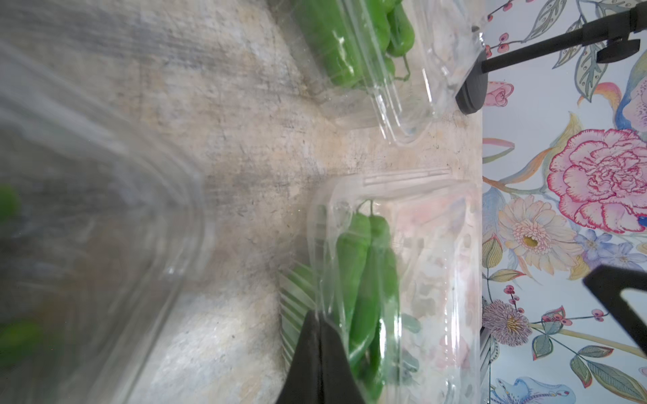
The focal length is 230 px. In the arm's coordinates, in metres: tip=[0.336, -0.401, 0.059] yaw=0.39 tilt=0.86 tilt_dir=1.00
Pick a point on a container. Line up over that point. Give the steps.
Container: pixel (106, 228)
Where the gripper would land: (266, 291)
Gap right in the image ~ -0.065 m
Gap up in the image ~ 0.041 m
Image right, in the arm's axes = (cos(yaw), sin(yaw)) = (cos(0.39), sin(0.39)) = (0.925, 0.380)
Image up, in the arm's axes = (-sin(yaw), cos(yaw)) = (-0.380, 0.925)
Move = gap right * image right + gap up * image up = -0.065 * (0.925, 0.380) + 0.041 * (-0.380, 0.925) = (-0.076, 0.013) m
Target = tip + move = (0.336, -0.401) + (-0.076, 0.013) = (0.260, -0.388) m
Length of the move = sqrt((-0.076)**2 + 0.013**2) = 0.077 m
Lined up before moving (within 0.02 m)? 0.077 >= 0.02, so no
